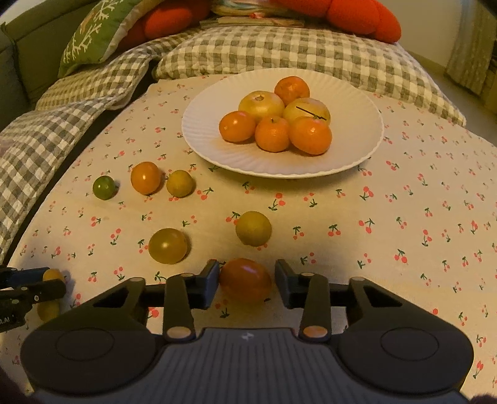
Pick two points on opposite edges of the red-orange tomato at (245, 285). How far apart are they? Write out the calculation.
Physical span ≈ 2.8 cm
Endpoints: (245, 258), (245, 303)
Apparent span = 303 − 258 = 45 px
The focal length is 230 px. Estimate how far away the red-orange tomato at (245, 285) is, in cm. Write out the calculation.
Distance = focal length × physical span ÷ apparent span = 230 × 2.8 ÷ 45 = 14.3 cm
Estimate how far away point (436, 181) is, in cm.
20.4
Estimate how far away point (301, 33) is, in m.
0.332
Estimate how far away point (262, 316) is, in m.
0.151
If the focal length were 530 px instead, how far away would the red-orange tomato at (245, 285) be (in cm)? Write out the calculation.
Distance = focal length × physical span ÷ apparent span = 530 × 2.8 ÷ 45 = 33.0 cm
